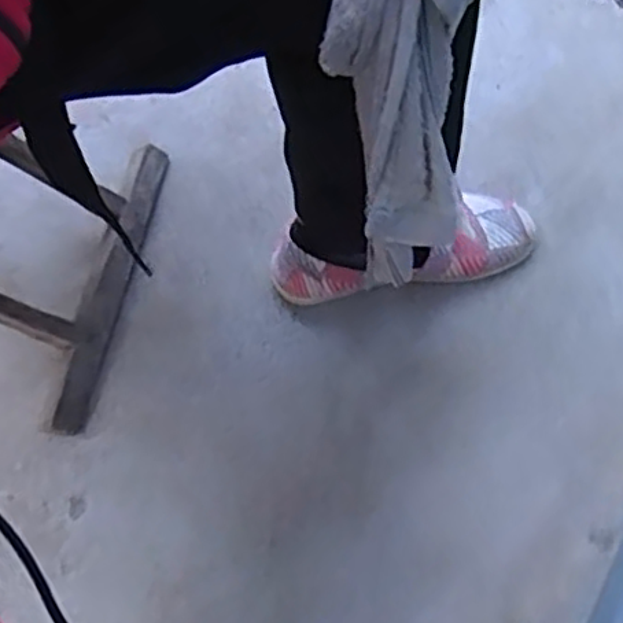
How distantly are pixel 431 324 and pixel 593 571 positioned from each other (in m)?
0.24

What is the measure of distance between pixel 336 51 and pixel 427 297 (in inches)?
16.09

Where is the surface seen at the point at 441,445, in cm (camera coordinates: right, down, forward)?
(10.8, 11.1, 67.6)

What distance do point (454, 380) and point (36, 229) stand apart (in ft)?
1.37

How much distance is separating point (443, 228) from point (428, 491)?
30.3 cm

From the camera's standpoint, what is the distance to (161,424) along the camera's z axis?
27.99 inches

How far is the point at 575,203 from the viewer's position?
2.488ft

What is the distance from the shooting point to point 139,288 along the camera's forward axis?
764 mm

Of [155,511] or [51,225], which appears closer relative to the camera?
[155,511]

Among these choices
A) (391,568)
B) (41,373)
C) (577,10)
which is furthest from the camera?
(577,10)

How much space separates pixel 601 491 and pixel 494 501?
87 millimetres

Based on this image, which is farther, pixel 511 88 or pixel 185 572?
pixel 511 88

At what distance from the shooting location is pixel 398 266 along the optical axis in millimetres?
461

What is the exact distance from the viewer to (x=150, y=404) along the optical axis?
72.1 centimetres

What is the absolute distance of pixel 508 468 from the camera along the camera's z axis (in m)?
0.66

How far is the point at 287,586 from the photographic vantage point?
25.55 inches

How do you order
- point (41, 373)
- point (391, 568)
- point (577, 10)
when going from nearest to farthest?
point (391, 568), point (41, 373), point (577, 10)

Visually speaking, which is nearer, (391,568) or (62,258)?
(391,568)

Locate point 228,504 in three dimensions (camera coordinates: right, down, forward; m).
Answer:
(-0.066, 0.156, 0.680)

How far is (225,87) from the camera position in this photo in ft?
2.79

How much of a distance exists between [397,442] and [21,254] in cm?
39.5

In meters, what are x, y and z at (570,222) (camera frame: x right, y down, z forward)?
(0.246, -0.084, 0.748)

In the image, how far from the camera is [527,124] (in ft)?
2.63
